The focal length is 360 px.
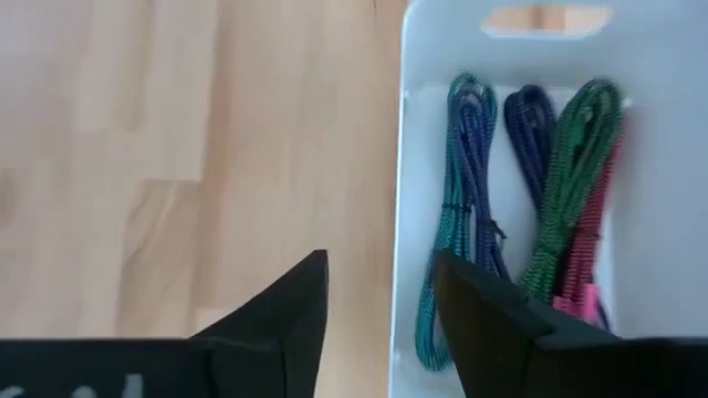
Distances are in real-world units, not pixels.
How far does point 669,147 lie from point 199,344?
0.737 ft

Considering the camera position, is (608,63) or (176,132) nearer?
(608,63)

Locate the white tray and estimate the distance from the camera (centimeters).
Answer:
(444, 44), 18.7 centimeters

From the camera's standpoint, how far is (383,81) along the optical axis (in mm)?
233

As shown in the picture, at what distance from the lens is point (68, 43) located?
249 mm

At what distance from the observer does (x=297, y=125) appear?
23.1 cm

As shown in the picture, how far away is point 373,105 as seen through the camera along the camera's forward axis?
23.0 cm

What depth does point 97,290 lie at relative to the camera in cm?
22.1

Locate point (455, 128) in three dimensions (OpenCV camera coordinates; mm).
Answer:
(59, -42, 203)

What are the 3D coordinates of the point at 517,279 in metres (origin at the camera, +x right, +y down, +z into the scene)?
(0.097, 0.045, 0.208)

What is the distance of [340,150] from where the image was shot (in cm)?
22.7

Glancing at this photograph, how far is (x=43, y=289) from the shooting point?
222 mm

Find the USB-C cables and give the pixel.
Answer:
(565, 182)

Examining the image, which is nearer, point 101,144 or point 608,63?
point 608,63

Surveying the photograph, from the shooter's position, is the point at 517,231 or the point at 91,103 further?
the point at 91,103

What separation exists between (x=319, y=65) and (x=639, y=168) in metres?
0.197

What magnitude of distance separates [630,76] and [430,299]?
155 millimetres

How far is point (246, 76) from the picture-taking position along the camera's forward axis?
9.37 inches

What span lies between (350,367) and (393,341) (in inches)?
1.16
